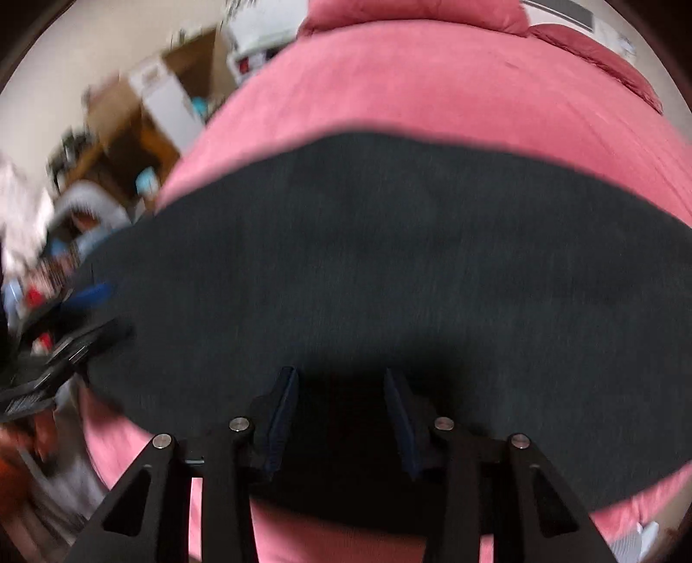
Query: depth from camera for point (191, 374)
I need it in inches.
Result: 5.1 in, roughly.
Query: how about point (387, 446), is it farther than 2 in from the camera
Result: yes
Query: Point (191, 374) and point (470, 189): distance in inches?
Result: 8.1 in or so.
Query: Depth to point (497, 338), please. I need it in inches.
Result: It's 3.8 in away.
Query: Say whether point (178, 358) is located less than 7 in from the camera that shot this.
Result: yes
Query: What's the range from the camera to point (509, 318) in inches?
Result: It's 3.9 in away.
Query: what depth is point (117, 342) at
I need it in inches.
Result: It's about 7.3 in away.
